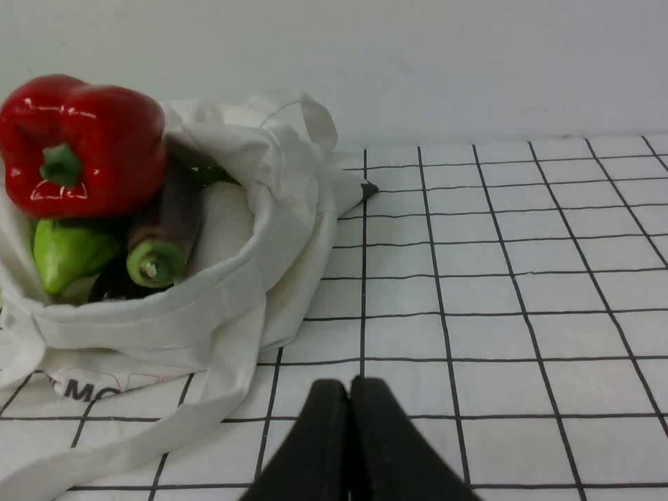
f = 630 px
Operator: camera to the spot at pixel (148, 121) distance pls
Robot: 12.8 in
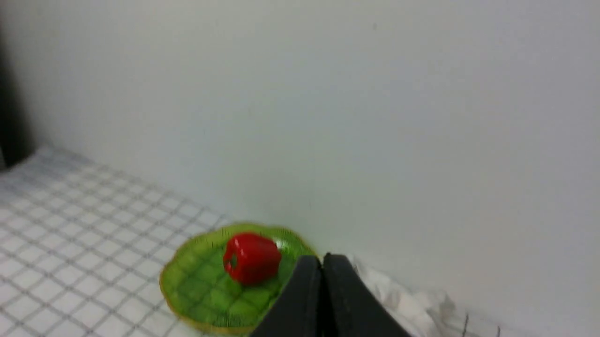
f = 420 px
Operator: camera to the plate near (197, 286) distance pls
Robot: 24.4 in
